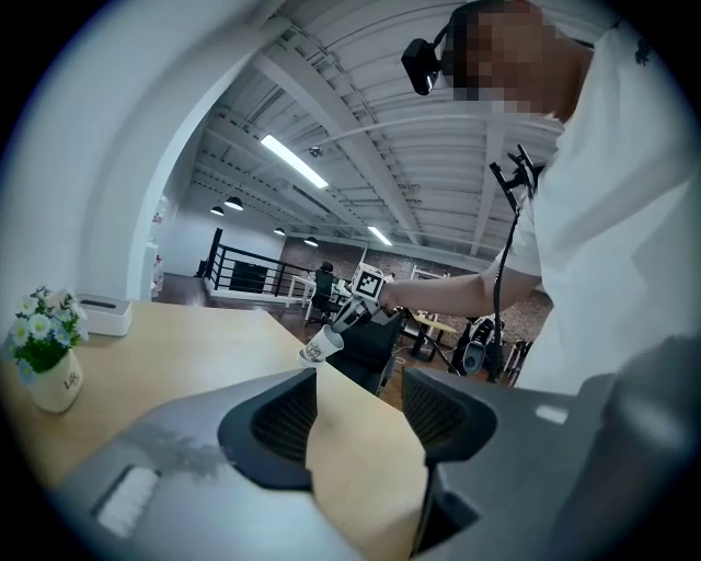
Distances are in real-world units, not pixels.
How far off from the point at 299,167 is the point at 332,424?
263.0 centimetres

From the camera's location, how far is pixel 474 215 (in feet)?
8.368

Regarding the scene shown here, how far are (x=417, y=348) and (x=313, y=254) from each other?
12.546ft

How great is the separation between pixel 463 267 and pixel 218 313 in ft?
15.996

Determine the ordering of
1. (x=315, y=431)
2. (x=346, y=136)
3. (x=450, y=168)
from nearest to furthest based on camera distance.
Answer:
(x=315, y=431) → (x=346, y=136) → (x=450, y=168)

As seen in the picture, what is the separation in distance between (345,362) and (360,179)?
2980mm

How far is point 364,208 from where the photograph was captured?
387.2 centimetres

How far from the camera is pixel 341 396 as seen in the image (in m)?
0.429

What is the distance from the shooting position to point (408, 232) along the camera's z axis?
12.456 ft

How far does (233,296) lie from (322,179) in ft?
8.970

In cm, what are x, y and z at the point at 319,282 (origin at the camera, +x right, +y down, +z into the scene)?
(-61.6, -0.3, 292.0)

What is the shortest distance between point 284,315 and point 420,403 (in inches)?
130.75

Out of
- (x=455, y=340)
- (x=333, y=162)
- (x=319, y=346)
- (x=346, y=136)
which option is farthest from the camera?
(x=455, y=340)

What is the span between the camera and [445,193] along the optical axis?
239.9 centimetres

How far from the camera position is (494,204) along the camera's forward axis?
2078 millimetres

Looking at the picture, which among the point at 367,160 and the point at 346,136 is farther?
the point at 367,160

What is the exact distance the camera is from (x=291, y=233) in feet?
16.121

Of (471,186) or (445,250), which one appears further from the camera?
(445,250)

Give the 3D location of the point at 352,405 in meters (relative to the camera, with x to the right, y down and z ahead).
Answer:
(-0.004, 0.348, 0.401)

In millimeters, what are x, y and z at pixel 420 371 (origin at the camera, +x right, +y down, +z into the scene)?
(37, 50, 82)

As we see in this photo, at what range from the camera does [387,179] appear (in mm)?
2397

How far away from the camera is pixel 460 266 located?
3959 mm

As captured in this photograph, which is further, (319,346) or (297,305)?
(297,305)
